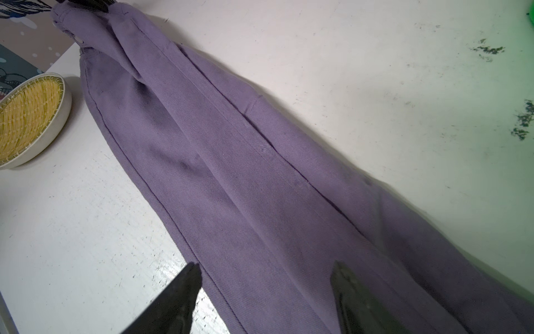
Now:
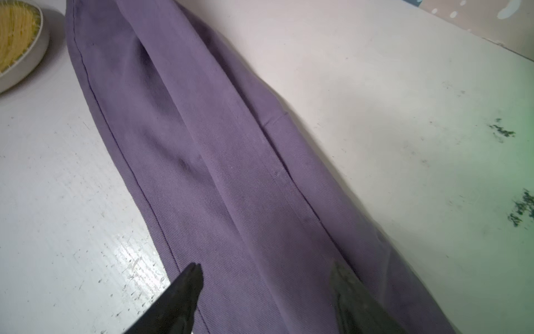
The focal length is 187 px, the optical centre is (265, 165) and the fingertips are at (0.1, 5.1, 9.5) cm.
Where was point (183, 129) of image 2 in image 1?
[180, 136]
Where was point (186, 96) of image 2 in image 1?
[178, 104]
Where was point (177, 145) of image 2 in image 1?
[178, 152]
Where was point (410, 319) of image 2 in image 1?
[414, 251]
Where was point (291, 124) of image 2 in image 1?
[266, 104]
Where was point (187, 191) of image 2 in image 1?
[190, 187]
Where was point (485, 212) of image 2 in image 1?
[483, 135]
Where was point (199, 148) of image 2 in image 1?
[195, 147]
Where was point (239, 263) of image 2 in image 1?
[243, 237]
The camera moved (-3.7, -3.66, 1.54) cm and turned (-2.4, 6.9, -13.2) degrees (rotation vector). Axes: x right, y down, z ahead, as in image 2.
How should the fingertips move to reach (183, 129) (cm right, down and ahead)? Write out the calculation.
Match in image 1: (180, 136)
Lens distortion: small
With the camera's turn undone = (180, 136) rotated by (2.4, -6.9, 13.2) degrees = (161, 103)
Parallax in y = 103 - 129 = -26 px
Pixels from centre = 103 - 165 = -62 px
Depth = (focal length * move down - pixels from centre * move ahead) / parallax = (187 * (-3.66) - (-62) * 1.54) / (-26) = (-684.42 - (-95.48)) / (-26) = -588.94 / (-26) = 22.7 cm
Right of the camera ~ -9.9 cm
Down from the camera ~ -4.0 cm
Offset = (right, down, depth) - fingertips = (-9.9, -4.0, 22.7) - (0.1, 5.1, 9.5) = (-10.0, -9.1, 13.2) cm
If I closed now, would that point be between the fingertips? no
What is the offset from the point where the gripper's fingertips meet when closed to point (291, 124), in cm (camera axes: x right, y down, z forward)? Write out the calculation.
Match in image 1: (266, 104)
Lens distortion: small
With the camera's turn undone = (266, 104) rotated by (2.4, -6.9, 13.2) degrees = (259, 94)
Parallax in x = 259 - 291 = -32 px
Pixels from centre = 259 - 265 = -6 px
Depth = (focal length * move right - pixels from centre * move ahead) / parallax = (187 * (-3.7) - (-6) * 1.54) / (-32) = (-691.9 - (-9.24)) / (-32) = -682.66 / (-32) = 21.3 cm
Right of the camera ~ 3.0 cm
Down from the camera ~ -4.4 cm
Offset = (right, down, depth) - fingertips = (3.0, -4.4, 21.3) - (0.1, 5.1, 9.5) = (2.9, -9.5, 11.8) cm
If I closed now, would that point be between the fingertips? no
